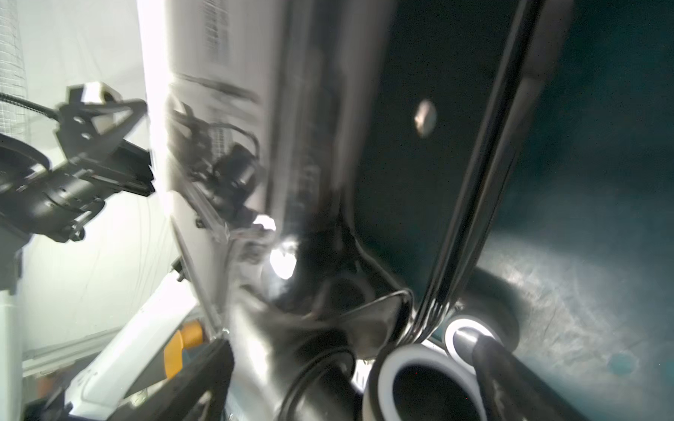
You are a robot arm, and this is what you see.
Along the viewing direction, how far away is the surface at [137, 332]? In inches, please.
15.0 inches from the camera.
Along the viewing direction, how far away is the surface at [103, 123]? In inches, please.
11.5 inches from the camera.
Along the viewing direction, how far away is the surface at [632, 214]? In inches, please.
7.0 inches from the camera.
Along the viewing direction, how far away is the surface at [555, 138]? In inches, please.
8.1 inches from the camera.
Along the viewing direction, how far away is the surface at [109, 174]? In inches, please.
12.1 inches from the camera.
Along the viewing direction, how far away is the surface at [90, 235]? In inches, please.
22.7 inches from the camera.
